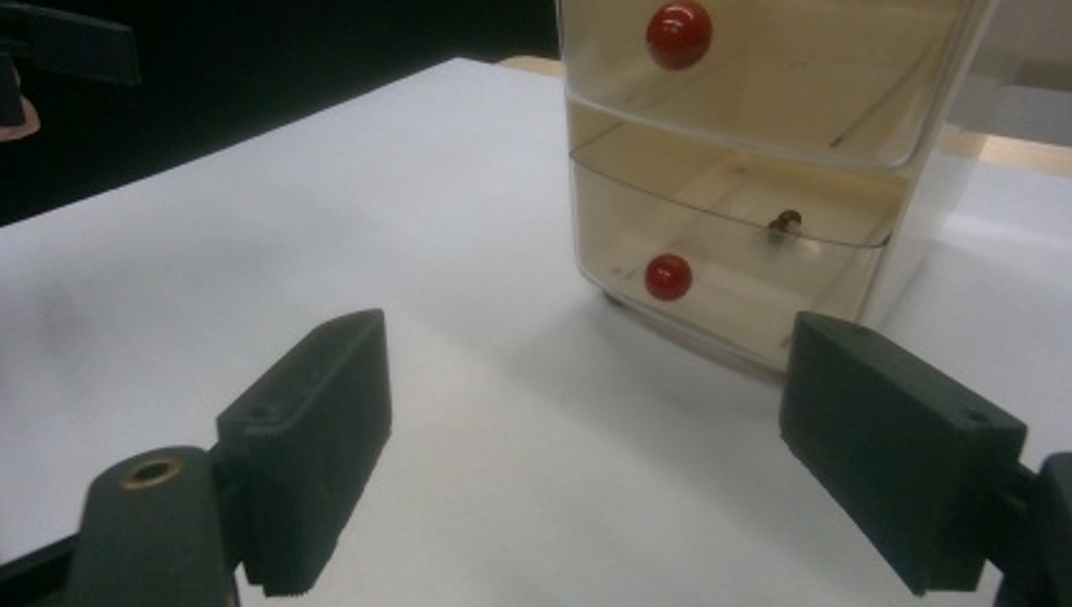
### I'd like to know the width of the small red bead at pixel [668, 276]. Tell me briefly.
Looks like 1.6 centimeters.

